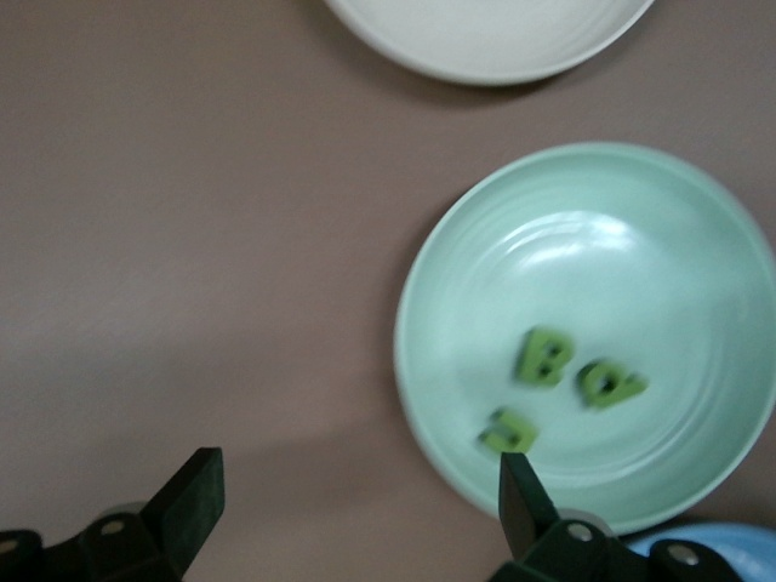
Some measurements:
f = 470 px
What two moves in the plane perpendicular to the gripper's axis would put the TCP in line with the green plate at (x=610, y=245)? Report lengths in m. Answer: right: 0.13, up: 0.08
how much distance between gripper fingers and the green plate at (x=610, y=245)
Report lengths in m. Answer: 0.18
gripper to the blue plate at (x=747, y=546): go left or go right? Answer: right
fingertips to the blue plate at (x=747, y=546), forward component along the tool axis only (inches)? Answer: 3
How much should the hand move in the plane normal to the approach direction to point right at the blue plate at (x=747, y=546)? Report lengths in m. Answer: right: 0.20, down: 0.08
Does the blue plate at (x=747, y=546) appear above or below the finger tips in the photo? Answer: below
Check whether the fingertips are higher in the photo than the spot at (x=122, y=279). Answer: no
